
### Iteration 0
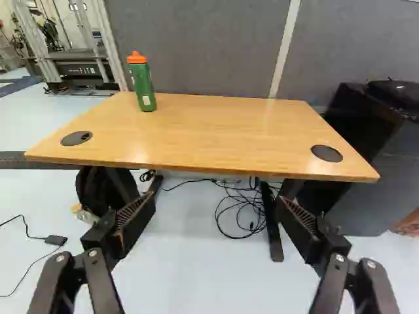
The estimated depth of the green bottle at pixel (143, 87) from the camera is sixty-three centimetres.

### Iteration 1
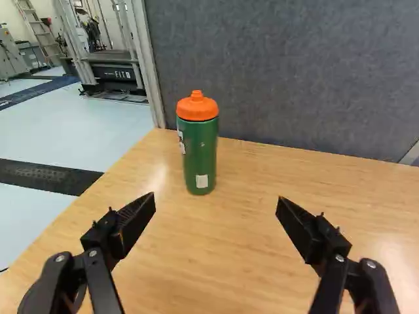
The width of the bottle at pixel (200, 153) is seven centimetres.
